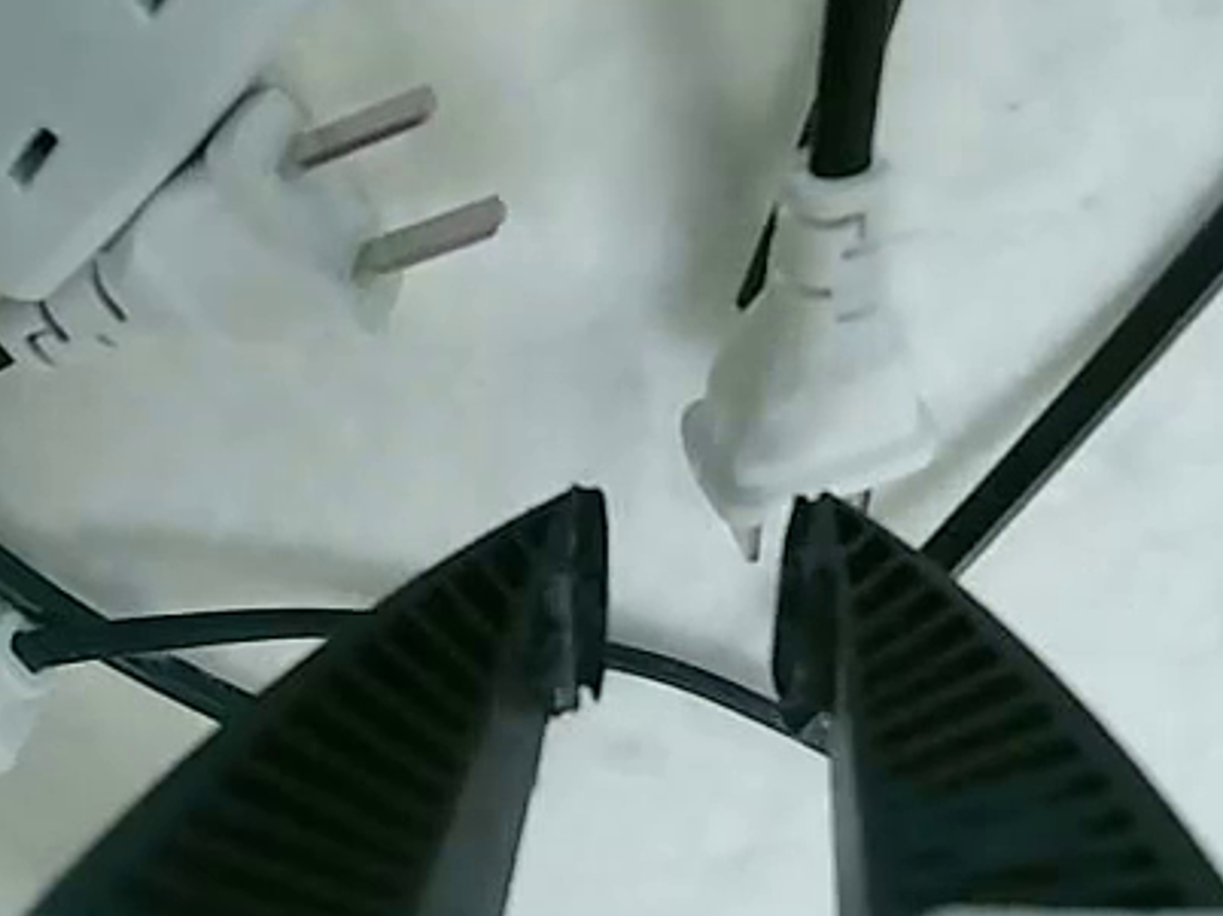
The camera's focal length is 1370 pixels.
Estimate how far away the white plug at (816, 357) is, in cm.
13.6
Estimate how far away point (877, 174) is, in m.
0.12
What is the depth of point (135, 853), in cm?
8.7
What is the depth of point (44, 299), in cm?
12.6
